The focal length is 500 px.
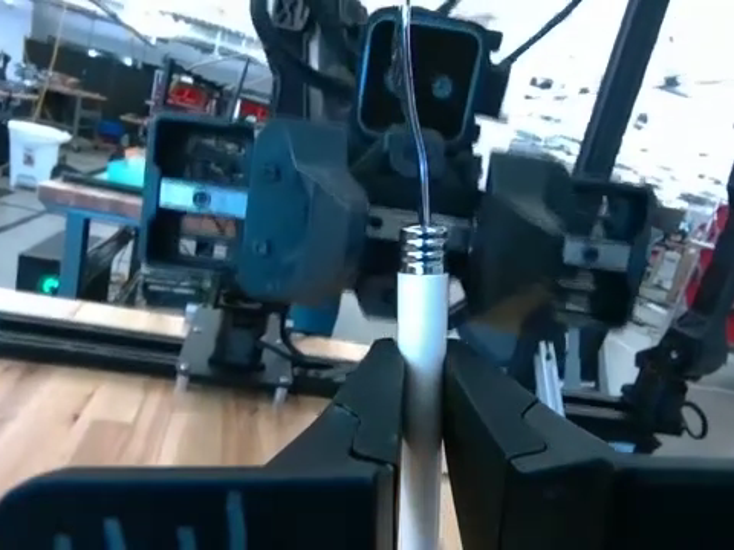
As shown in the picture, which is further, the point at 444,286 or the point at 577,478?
the point at 444,286

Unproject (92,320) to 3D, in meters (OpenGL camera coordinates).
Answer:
(-0.343, -0.057, -0.619)

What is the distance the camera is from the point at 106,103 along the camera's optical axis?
14.516ft

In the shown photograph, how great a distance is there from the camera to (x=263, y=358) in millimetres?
587

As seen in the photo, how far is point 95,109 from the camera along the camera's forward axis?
4417mm

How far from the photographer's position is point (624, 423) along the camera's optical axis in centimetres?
68.2

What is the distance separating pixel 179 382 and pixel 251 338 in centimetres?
8.8

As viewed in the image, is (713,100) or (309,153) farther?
(713,100)

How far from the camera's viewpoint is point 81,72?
433.2 cm

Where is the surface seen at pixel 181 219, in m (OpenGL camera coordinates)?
(-0.067, 0.020, -0.179)

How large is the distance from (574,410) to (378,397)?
2.243 feet

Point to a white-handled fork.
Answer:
[419, 352]

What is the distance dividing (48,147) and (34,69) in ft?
2.297

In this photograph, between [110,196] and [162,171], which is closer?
[162,171]

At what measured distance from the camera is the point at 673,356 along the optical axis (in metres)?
0.669

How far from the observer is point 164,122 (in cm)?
17.5

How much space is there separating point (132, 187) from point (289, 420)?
1.296 meters

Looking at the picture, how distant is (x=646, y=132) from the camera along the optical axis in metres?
4.128
